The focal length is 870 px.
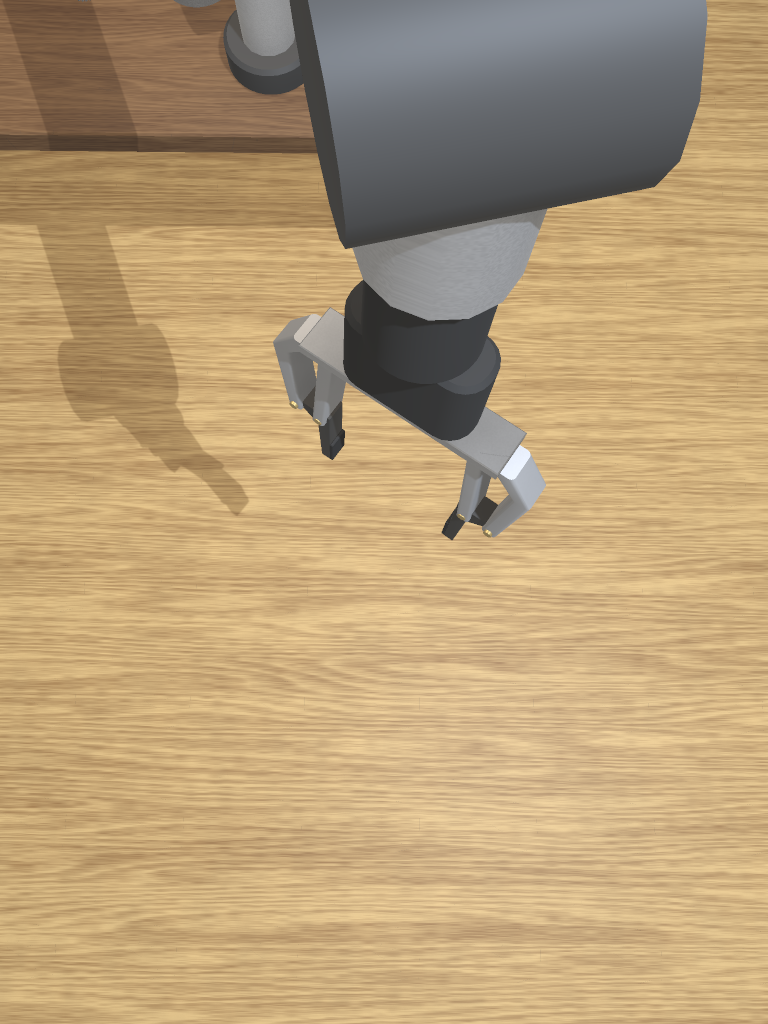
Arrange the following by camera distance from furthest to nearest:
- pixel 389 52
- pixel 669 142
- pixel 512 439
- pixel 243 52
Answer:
pixel 243 52
pixel 512 439
pixel 669 142
pixel 389 52

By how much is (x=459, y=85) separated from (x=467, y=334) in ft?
0.369

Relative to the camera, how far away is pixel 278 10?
80.6cm

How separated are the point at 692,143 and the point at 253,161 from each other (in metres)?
0.781

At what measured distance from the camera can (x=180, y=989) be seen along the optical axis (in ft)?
4.156

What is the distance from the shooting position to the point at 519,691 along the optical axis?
4.449 feet

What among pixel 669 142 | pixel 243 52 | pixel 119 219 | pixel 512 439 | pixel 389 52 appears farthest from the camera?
pixel 119 219

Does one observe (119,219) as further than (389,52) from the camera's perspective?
Yes

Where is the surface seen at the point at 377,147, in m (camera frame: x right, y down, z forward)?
(-0.001, -0.072, 0.173)

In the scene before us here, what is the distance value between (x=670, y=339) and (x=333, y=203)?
1378 millimetres

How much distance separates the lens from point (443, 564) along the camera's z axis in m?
1.397

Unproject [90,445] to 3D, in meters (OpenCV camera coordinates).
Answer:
(-0.483, -0.109, 1.436)

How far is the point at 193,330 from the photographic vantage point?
1.478 m

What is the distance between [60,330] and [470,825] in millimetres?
1046

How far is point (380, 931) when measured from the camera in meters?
1.284

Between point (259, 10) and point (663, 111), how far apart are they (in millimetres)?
747

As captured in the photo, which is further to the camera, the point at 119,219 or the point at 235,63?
the point at 119,219

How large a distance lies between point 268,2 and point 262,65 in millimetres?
69

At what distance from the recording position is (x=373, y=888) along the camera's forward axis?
129.6 centimetres

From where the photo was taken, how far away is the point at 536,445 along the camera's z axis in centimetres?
143.8

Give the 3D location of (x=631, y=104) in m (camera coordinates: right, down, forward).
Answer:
(0.050, -0.082, 0.176)

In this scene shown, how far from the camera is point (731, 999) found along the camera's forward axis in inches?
49.87
